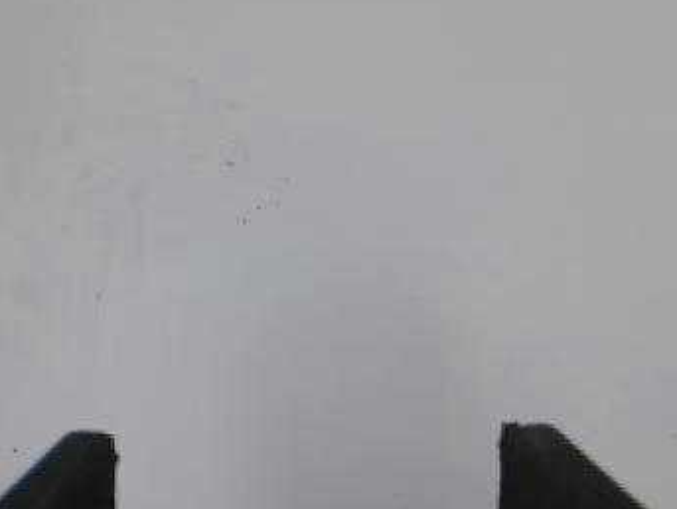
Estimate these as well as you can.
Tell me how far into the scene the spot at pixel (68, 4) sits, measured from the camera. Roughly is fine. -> Estimated at 57 centimeters.
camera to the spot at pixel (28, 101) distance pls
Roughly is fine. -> 51 centimeters from the camera.
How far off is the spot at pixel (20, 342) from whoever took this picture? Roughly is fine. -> Roughly 42 centimeters.
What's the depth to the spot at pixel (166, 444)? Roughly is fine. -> That's 39 centimeters.
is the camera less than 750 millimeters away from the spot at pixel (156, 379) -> Yes
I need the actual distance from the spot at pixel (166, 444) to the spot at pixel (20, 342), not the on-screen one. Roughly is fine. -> Looks like 8 centimeters.
